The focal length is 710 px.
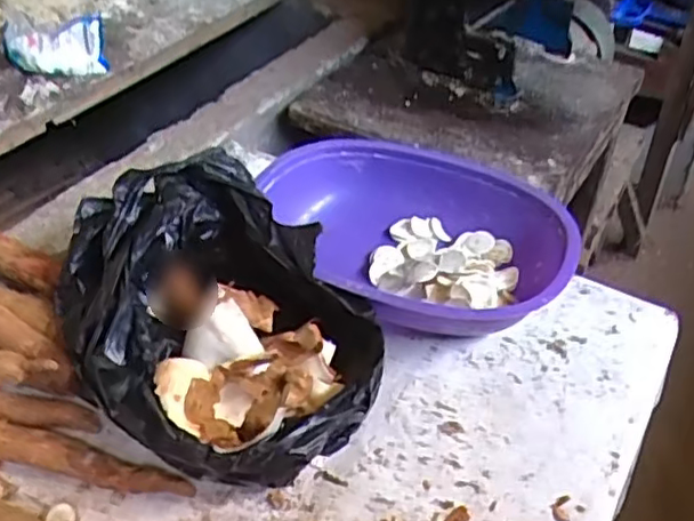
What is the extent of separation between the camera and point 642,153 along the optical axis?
138.8 cm

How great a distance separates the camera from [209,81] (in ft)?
4.246

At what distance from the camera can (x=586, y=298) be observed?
0.669m

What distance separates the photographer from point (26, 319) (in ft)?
1.946

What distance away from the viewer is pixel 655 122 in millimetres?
1416

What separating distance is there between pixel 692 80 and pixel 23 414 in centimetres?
124.8

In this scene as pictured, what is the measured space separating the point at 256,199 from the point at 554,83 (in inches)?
20.15

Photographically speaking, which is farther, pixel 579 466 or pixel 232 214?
pixel 232 214

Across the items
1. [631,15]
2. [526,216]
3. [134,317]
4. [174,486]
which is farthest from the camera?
[631,15]

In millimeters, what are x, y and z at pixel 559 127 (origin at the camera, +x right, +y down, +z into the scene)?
(259, -161, 856)

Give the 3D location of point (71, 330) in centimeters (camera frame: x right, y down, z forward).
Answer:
(-21.2, 5.4, 55.7)

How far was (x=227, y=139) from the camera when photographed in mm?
877

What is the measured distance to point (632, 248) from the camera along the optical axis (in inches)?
61.14

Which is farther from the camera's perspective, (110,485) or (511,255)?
(511,255)

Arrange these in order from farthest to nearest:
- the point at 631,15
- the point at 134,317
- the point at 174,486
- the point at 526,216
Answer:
1. the point at 631,15
2. the point at 526,216
3. the point at 134,317
4. the point at 174,486

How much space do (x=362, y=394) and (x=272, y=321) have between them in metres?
0.133

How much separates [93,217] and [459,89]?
0.511 m

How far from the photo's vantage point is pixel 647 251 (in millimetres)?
1594

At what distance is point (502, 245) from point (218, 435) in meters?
0.331

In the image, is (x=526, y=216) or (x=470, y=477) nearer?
(x=470, y=477)

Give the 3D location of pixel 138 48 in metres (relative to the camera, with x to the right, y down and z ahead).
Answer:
(-0.283, -0.288, 0.983)

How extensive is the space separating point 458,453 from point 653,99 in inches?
42.14

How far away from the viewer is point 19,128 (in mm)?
837
